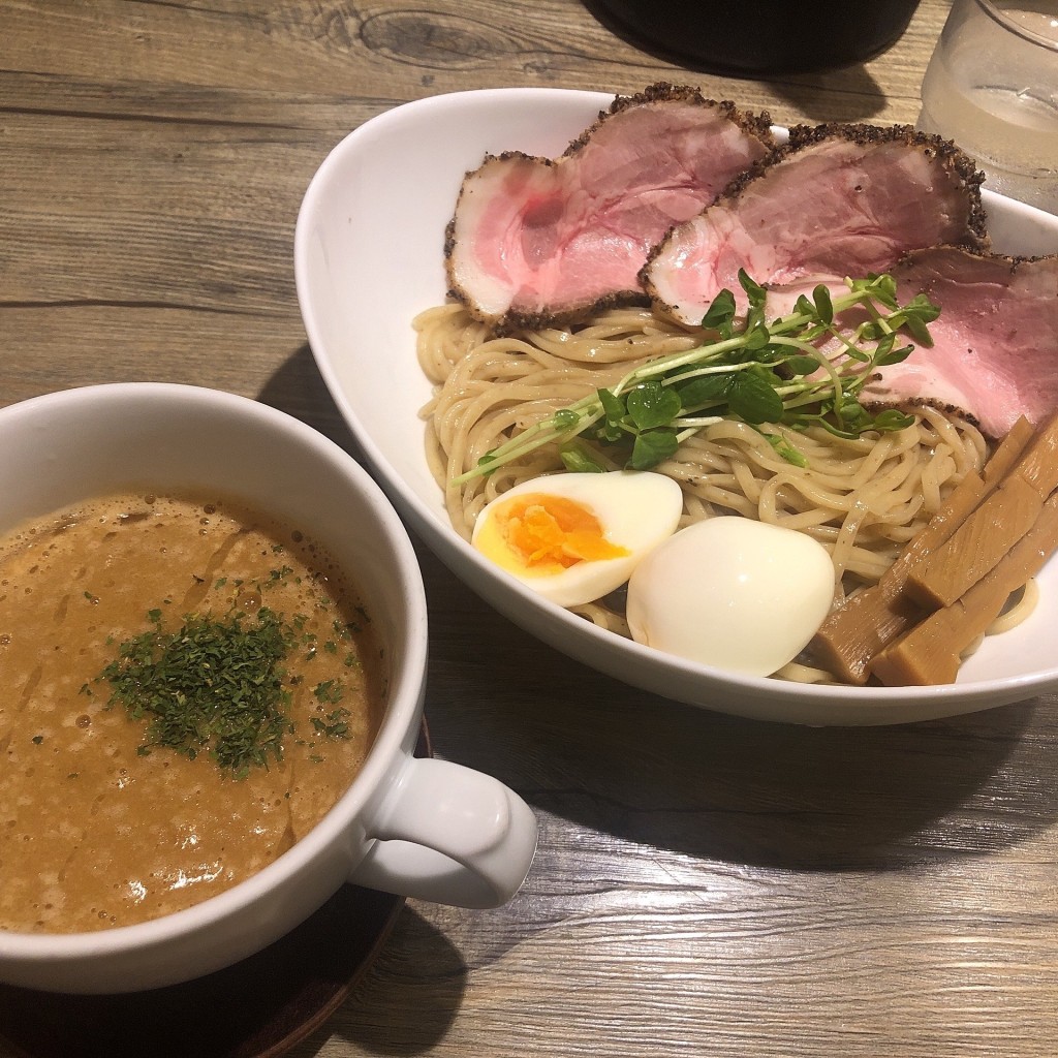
What is the length of the halved boiled egg at pixel column 578, row 530 at its widest or tallest, whichever is longer?
5.0 centimetres.
Which is the more distant of the chopped green herb garnish at pixel column 212, row 687 and the halved boiled egg at pixel column 578, row 530?
The halved boiled egg.
What's the real length of the green microgreen garnish at pixel column 745, row 381, longest dimension?
13.5 centimetres.
What's your best estimate of how long the chopped green herb garnish at pixel column 212, row 687 is?
4.7 centimetres.
